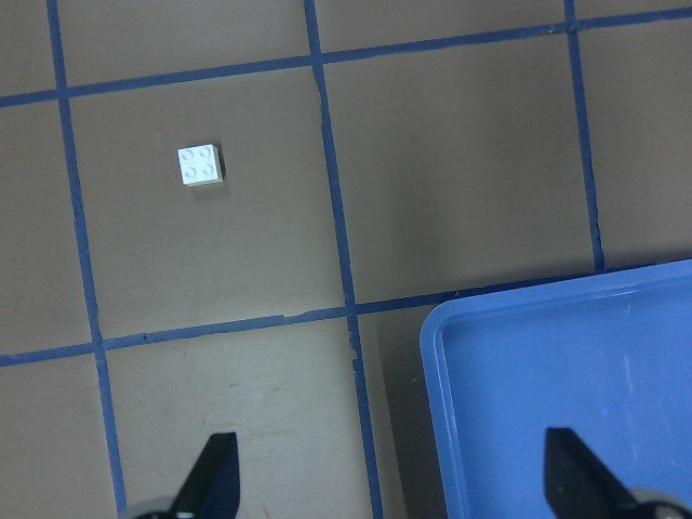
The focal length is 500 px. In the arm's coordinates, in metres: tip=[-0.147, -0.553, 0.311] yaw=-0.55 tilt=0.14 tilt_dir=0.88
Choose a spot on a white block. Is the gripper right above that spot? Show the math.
White block: at (200, 167)
Going straight down, the gripper lands at: (358, 331)
Offset right in the image ≈ -0.140 m
Offset up in the image ≈ 0.154 m
Image right, in the arm's axes = (cos(yaw), sin(yaw)) = (cos(-0.55), sin(-0.55)) = (0.853, -0.523)
Image up, in the arm's axes = (-sin(yaw), cos(yaw)) = (0.523, 0.853)
Move = offset right × image right + offset up × image up = -0.140 × (0.853, -0.523) + 0.154 × (0.523, 0.853) = (-0.039, 0.205) m
Target = tip + move = (-0.147, -0.553) + (-0.039, 0.205) = (-0.186, -0.348) m
Length of the move = √((-0.039)² + 0.205²) = 0.209 m
Lined up (within 0.02 m)? 0.209 ≥ 0.02, so no
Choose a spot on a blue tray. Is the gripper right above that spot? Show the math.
Blue tray: at (587, 356)
Going straight down, the gripper lands at: (358, 331)
Offset right in the image ≈ 0.219 m
Offset up in the image ≈ -0.028 m
Image right, in the arm's axes = (cos(yaw), sin(yaw)) = (cos(-0.55), sin(-0.55)) = (0.853, -0.523)
Image up, in the arm's axes = (-sin(yaw), cos(yaw)) = (0.523, 0.853)
Move = offset right × image right + offset up × image up = 0.219 × (0.853, -0.523) + (-0.028) × (0.523, 0.853) = (0.172, -0.138) m
Target = tip + move = (-0.147, -0.553) + (0.172, -0.138) = (0.025, -0.691) m
Length of the move = √(0.172² + (-0.138)²) = 0.221 m
Lined up (within 0.02 m)? 0.221 ≥ 0.02, so no
